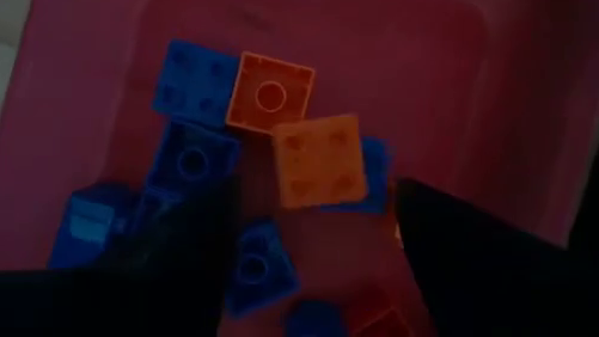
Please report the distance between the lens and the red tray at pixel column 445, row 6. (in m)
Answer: About 0.189 meters.
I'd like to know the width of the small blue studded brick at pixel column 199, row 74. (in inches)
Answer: About 1.2 inches.
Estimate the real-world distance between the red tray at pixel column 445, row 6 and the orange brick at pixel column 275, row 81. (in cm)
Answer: About 9.3 centimeters.
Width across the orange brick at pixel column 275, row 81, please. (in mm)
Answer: About 32 millimeters.
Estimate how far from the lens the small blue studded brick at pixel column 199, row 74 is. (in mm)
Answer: About 168 millimeters.
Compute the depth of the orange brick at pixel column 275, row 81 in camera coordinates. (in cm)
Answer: About 16.9 centimeters.
